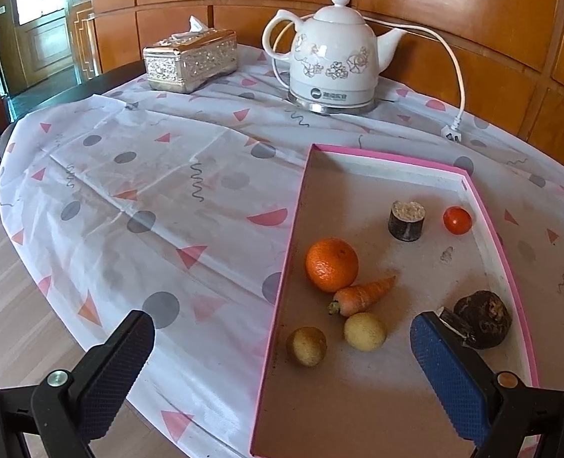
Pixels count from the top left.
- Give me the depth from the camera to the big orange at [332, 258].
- 20.9cm
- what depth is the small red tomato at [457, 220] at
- 26.4cm
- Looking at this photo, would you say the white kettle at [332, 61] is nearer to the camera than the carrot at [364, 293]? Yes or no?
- No
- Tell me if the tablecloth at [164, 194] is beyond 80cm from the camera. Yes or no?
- No
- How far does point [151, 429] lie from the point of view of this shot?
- 17.4cm
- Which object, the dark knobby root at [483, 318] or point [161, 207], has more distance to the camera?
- Point [161, 207]
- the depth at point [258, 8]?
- 57.2cm
